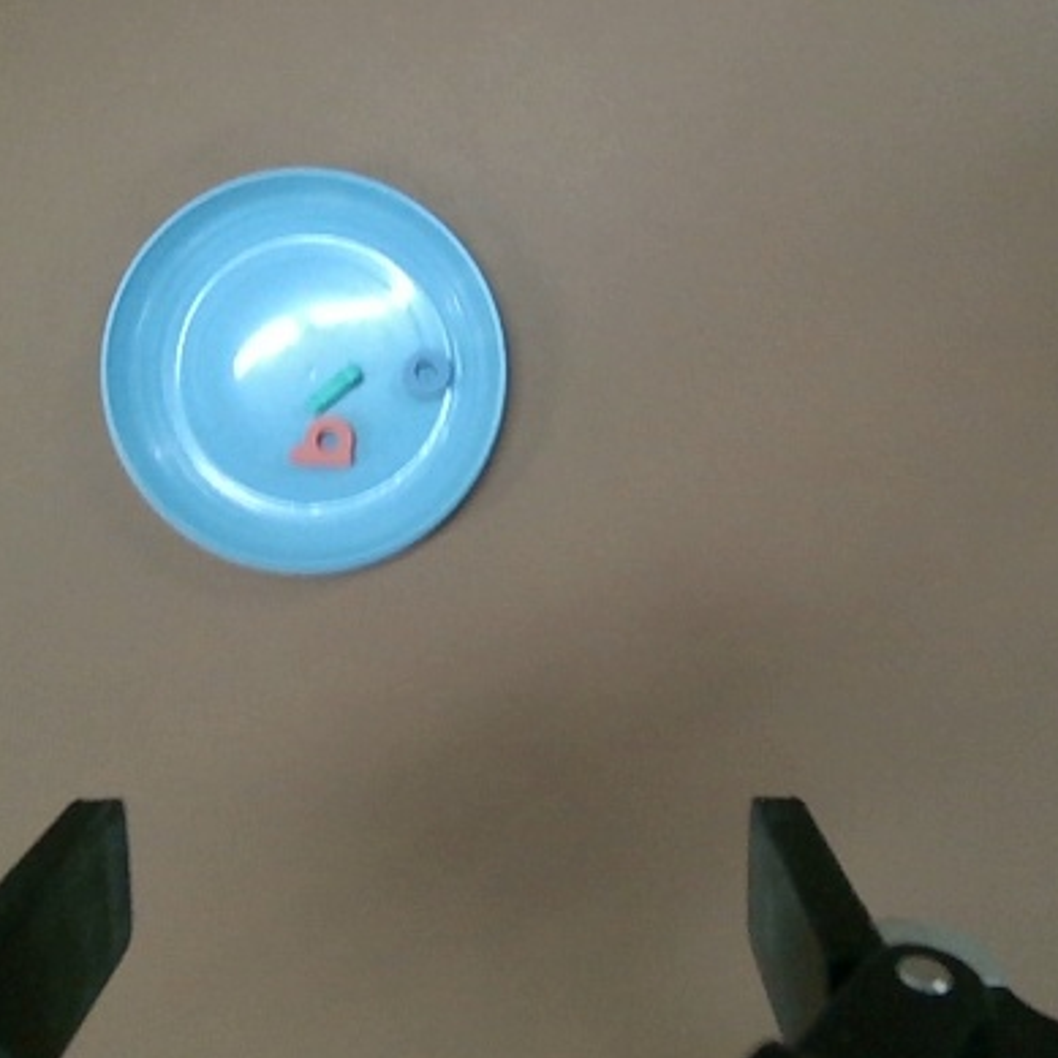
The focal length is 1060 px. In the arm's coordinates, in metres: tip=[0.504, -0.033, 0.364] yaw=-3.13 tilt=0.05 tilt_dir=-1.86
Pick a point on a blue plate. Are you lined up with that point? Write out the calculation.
Blue plate: at (292, 281)
Spot straight below the gripper: (479, 514)
Error right in the image ≈ -0.093 m
Error up in the image ≈ 0.122 m
Image right, in the arm's axes = (cos(yaw), sin(yaw)) = (cos(-3.13), sin(-3.13)) = (-1.000, -0.012)
Image up, in the arm's axes = (-sin(yaw), cos(yaw)) = (0.012, -1.000)
Move = error right × image right + error up × image up = -0.093 × (-1.000, -0.012) + 0.122 × (0.012, -1.000) = (0.094, -0.121) m
New position = tip + move = (0.504, -0.033) + (0.094, -0.121) = (0.598, -0.154) m
Distance to move = √(0.094² + (-0.121)²) = 0.153 m
Lined up (within 0.02 m)? 0.153 ≥ 0.02, so no
